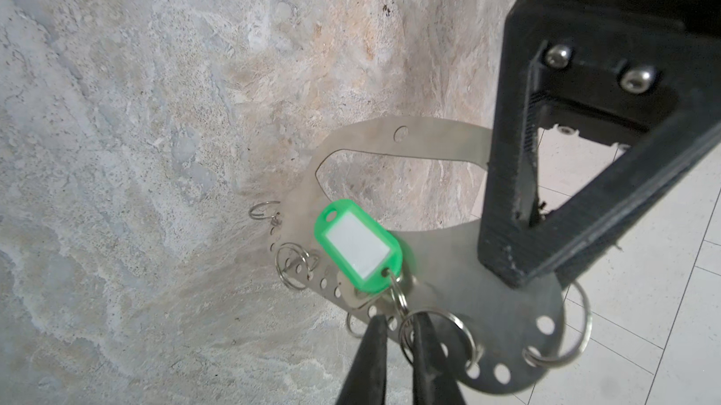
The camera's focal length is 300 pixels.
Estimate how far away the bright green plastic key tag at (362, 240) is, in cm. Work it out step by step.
Physical span ~ 2.0 cm
Edge pixels: (338, 266), (379, 224)
Span in the image = sqrt((379 - 338)**2 + (266 - 224)**2) = 59 px
Depth = focal length * physical span / span in the image = 300 * 2.0 / 59 = 10.2 cm
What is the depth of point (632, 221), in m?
0.085
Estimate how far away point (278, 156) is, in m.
0.259
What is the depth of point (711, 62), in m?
0.072
